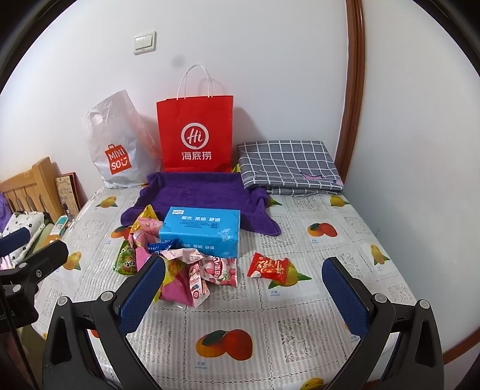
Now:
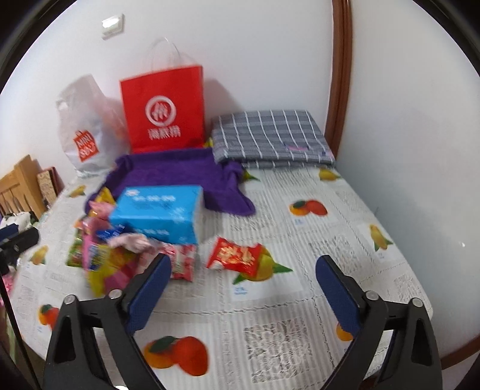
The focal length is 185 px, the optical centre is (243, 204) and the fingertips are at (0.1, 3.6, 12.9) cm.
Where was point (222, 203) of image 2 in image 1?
[254, 225]
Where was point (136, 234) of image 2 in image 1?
[190, 249]
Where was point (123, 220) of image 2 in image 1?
[173, 236]
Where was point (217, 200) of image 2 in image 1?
[250, 222]
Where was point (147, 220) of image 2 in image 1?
[197, 237]
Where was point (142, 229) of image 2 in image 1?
[192, 245]
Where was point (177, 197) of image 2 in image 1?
[221, 219]
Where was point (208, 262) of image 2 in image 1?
[248, 272]
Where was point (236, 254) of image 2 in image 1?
[271, 266]
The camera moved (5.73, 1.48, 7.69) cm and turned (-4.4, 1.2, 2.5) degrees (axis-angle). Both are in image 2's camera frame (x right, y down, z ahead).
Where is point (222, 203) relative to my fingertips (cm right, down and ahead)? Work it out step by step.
In image 1: (254, 225)
Lens distortion: small
Without the rotation = (254, 225) rotated by (4.4, -1.2, -2.5) degrees = (251, 210)
Parallax in x = 251 - 222 = 29 px
Pixels from centre = 251 - 243 = 8 px
Depth = (focal length * move right - pixels from centre * move ahead) / parallax = (185 * 5.73 - 8 * 7.69) / 29 = (1060.05 - 61.52) / 29 = 998.53 / 29 = 34.4 cm
Right of the camera = (x - centre x) * depth / focal length = (222 - 243) * 34.4 / 185 = -3.9 cm
Down from the camera = (y - centre y) * depth / focal length = (203 - 204) * 34.4 / 185 = -0.2 cm
Offset = (right, down, depth) - fingertips = (-3.9, -0.2, 34.4) - (0.1, 3.6, 12.9) = (-4.0, -3.8, 21.5) cm
Between the fingers? no
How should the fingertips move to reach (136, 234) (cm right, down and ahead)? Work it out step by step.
In image 1: (190, 249)
Lens distortion: too large to triangulate
Estimated depth ~ 23.0 cm
Right of the camera ~ -15.3 cm
Down from the camera ~ 4.4 cm
Offset = (right, down, depth) - fingertips = (-15.3, 4.4, 23.0) - (0.1, 3.6, 12.9) = (-15.4, 0.8, 10.1) cm
Between the fingers? no
